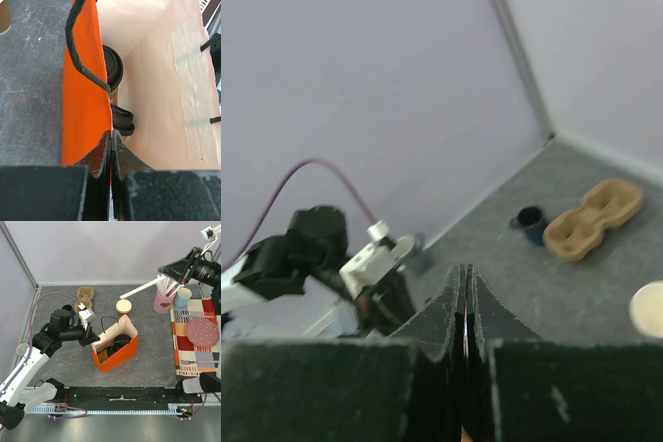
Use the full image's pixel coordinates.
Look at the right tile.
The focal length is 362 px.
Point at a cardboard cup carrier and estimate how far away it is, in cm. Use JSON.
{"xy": [594, 220], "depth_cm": 73.5}
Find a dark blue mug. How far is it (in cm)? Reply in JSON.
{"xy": [529, 222], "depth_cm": 82.2}
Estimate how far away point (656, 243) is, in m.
0.71
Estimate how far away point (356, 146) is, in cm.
85.0
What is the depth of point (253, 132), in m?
0.73
